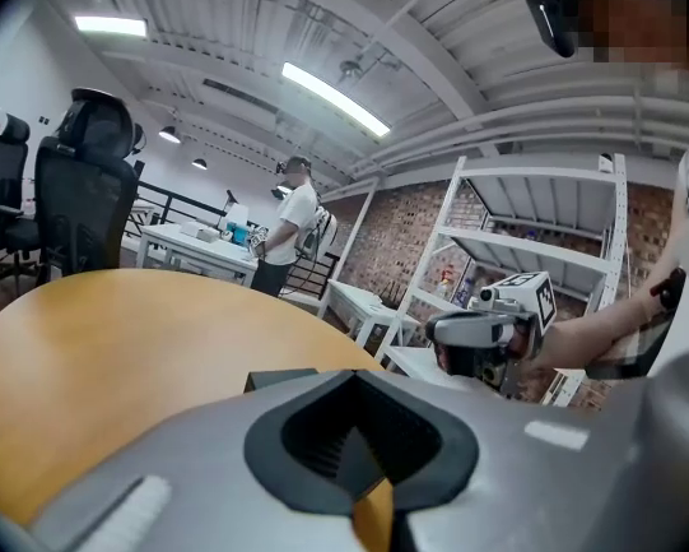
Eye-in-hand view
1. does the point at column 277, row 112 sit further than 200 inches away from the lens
No
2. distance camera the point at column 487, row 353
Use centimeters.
19 centimeters
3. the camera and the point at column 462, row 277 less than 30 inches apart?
No
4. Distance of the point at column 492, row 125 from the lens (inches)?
49 inches
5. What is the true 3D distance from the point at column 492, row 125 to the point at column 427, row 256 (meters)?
1.55 meters
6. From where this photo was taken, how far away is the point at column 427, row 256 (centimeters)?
114 centimeters
